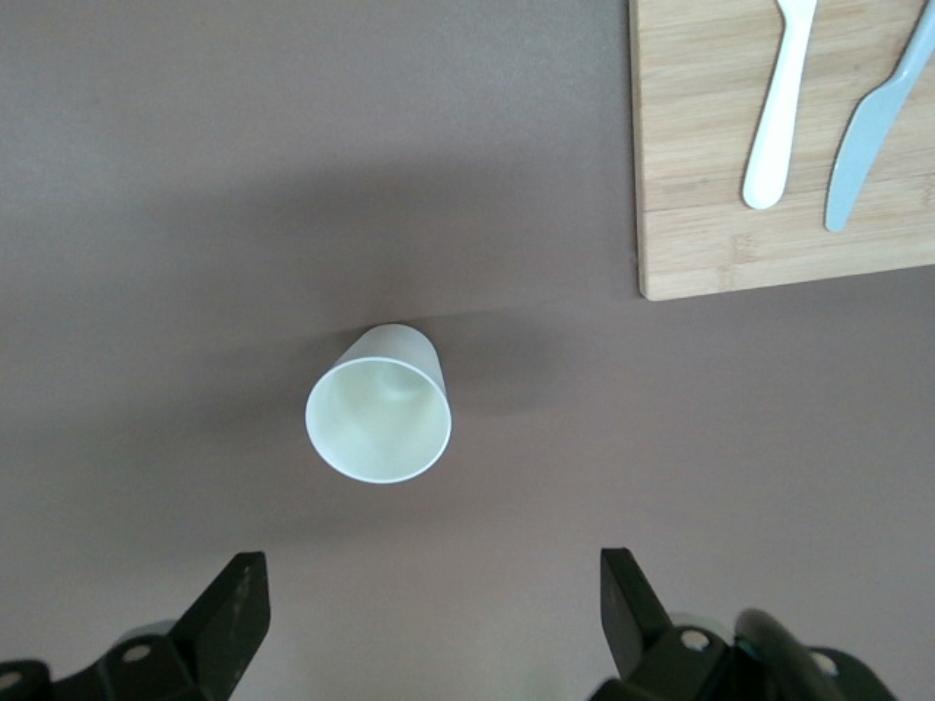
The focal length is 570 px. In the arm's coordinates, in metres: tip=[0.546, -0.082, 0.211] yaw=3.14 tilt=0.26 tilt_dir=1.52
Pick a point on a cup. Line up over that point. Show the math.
Cup: at (379, 425)
Spot straight below the gripper: (453, 324)
Error right in the picture ≈ -0.046 m
Error up in the picture ≈ -0.052 m
Picture right, in the arm's axes = (cos(yaw), sin(yaw)) = (cos(3.14), sin(3.14)) = (-1.000, 0.002)
Picture up, in the arm's axes = (-sin(yaw), cos(yaw)) = (-0.002, -1.000)
Move = error right × picture right + error up × picture up = -0.046 × (-1.000, 0.002) + (-0.052) × (-0.002, -1.000) = (0.046, 0.052) m
New position = tip + move = (0.546, -0.082) + (0.046, 0.052) = (0.592, -0.030) m
Length of the move = √(0.046² + 0.052²) = 0.069 m
Already lined up (within 0.02 m)? 0.069 ≥ 0.02, so no
